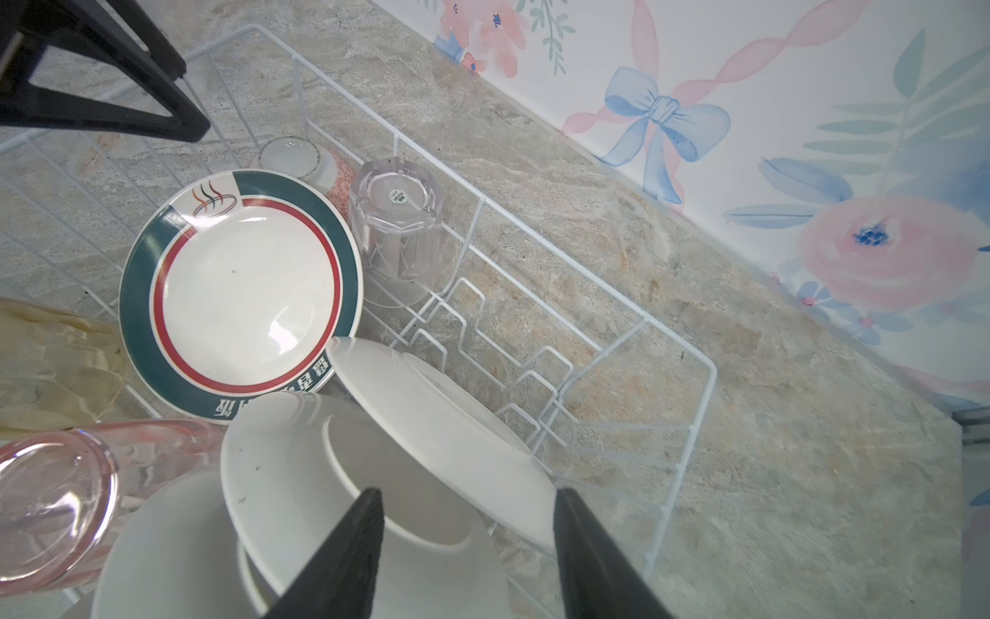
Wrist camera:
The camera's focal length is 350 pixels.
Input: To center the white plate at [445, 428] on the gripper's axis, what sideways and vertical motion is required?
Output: Left: 0.9 centimetres / down: 2.9 centimetres
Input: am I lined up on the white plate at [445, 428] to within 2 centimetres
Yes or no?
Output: No
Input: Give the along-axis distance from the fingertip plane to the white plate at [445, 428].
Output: About 5.6 centimetres
